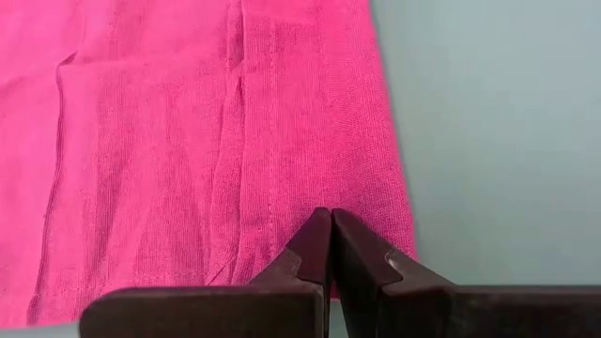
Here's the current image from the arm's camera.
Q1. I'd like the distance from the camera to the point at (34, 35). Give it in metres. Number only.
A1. 0.149

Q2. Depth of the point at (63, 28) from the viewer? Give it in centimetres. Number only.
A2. 14.8

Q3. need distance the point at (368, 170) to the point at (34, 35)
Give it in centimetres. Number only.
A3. 17.5

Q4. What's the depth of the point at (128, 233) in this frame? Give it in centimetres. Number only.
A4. 12.2

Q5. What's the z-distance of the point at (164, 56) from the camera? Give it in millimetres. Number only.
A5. 134

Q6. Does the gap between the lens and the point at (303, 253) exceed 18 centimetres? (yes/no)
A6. no

